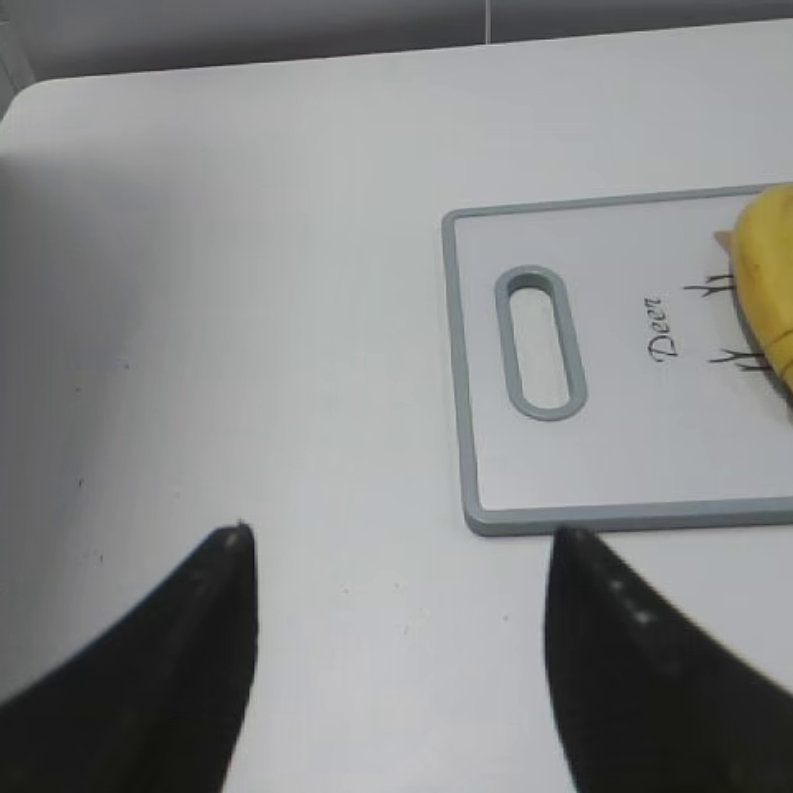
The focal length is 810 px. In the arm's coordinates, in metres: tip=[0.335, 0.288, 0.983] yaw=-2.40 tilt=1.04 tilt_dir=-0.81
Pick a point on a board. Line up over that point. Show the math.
Board: at (645, 517)
Where the gripper would land: below the image
Gap right in the image ≈ 0.109 m
Gap up in the image ≈ 0.132 m
Image right, in the arm's axes = (cos(yaw), sin(yaw)) = (cos(-2.40), sin(-2.40)) = (-0.737, -0.675)
Image up, in the arm's axes = (-sin(yaw), cos(yaw)) = (0.675, -0.737)
Move = gap right × image right + gap up × image up = 0.109 × (-0.737, -0.675) + 0.132 × (0.675, -0.737) = (0.009, -0.171) m
Goal = tip + move = (0.335, 0.288) + (0.009, -0.171) = (0.344, 0.117) m
Distance to move = √(0.009² + (-0.171)²) = 0.171 m
Lined up to begin with (within 0.02 m)? 0.171 ≥ 0.02, so no
